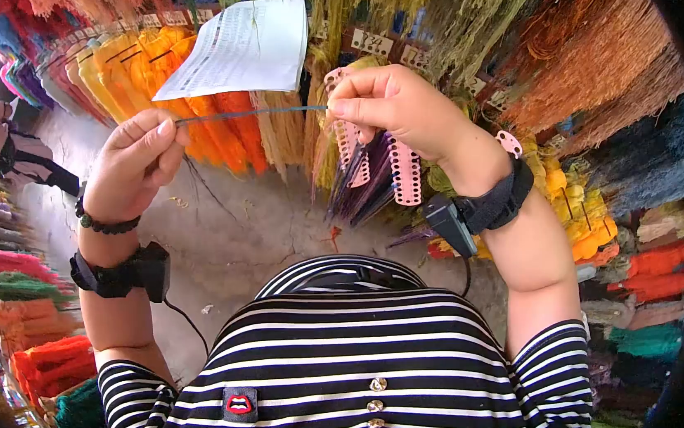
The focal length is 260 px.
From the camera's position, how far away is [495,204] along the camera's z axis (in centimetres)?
19.6

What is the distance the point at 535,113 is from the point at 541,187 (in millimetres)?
152

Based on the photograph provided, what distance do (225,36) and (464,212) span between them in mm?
496

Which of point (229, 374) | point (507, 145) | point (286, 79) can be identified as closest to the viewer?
point (229, 374)

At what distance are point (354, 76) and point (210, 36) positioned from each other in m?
0.379

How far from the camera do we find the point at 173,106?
0.543m

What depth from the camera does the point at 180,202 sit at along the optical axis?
1.371 m

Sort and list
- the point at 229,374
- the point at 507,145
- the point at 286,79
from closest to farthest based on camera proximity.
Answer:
the point at 229,374
the point at 286,79
the point at 507,145

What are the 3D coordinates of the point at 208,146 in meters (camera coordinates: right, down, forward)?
(-0.450, -0.228, 0.757)

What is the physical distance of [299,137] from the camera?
2.432 ft

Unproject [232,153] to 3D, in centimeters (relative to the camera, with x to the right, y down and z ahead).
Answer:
(-36.8, -20.2, 78.4)

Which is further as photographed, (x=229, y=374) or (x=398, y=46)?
(x=398, y=46)

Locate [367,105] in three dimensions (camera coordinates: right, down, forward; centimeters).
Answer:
(2.2, -8.7, 19.1)

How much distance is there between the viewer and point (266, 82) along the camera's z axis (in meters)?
0.297

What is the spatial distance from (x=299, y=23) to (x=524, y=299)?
562mm

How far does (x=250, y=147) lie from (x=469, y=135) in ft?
2.497

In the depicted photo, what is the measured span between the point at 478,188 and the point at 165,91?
1.357 feet

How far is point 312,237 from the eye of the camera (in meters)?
1.377

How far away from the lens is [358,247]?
1.414 meters

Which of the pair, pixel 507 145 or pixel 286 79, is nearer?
pixel 286 79

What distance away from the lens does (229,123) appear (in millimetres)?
650

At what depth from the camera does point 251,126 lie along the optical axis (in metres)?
0.689
